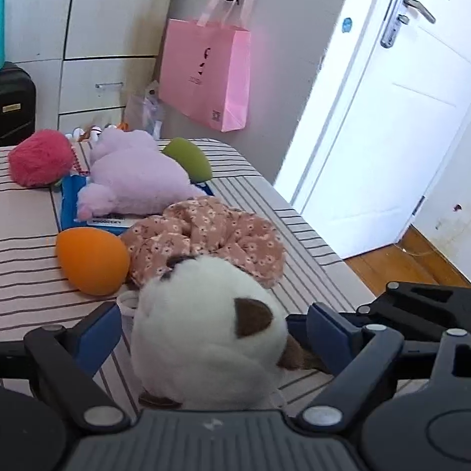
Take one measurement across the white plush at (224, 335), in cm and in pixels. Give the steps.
Actual span ≈ 6.8 cm
Edge pixels: (133, 323), (285, 344)
Span in the image = √((285 − 133)² + (344 − 323)²) = 153 px
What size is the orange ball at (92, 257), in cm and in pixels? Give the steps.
Actual span ≈ 4.1 cm
Edge pixels: (92, 227), (92, 294)
Span in the image = 294 − 227 = 67 px
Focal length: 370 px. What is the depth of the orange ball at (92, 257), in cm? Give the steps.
Distance from the camera = focal length × actual span / span in the image = 370 × 4.1 / 67 = 22.6 cm
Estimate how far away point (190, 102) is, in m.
0.976
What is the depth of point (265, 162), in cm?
91.1
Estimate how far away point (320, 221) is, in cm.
112.3
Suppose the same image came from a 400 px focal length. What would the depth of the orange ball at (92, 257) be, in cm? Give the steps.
Distance from the camera = focal length × actual span / span in the image = 400 × 4.1 / 67 = 24.5 cm
